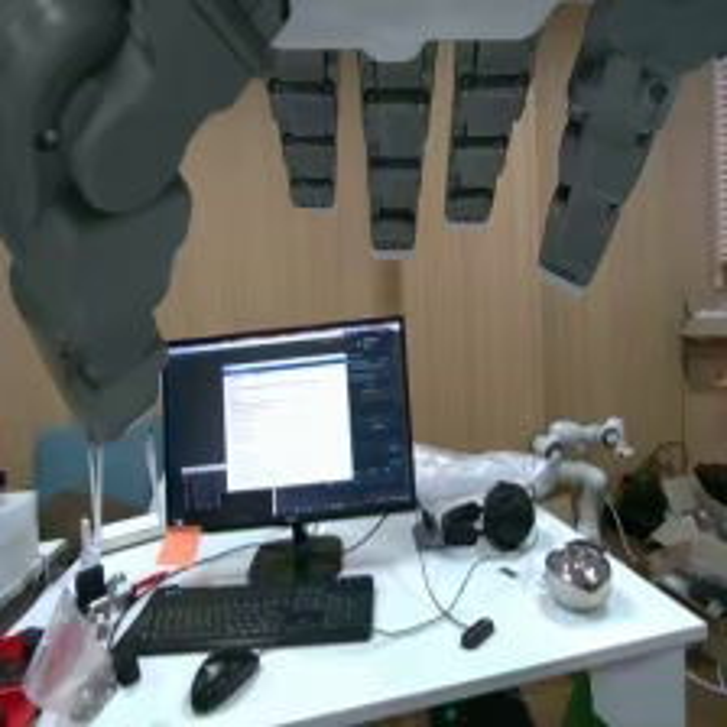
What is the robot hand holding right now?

The robot hand isn't holding anything.

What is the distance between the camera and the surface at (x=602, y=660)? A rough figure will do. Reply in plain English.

Approximately 67 cm.

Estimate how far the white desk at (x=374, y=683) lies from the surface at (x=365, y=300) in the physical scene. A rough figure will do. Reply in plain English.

Estimated: 215 cm.

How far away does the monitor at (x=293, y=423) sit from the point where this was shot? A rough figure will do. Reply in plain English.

About 97 cm.

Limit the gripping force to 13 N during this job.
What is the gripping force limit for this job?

The gripping force limit is 13 N.

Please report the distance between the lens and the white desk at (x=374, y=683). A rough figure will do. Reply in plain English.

I'd estimate 65 cm.

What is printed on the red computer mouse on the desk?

The mouse is black, not red.

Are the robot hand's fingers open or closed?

Open, with fingers spread

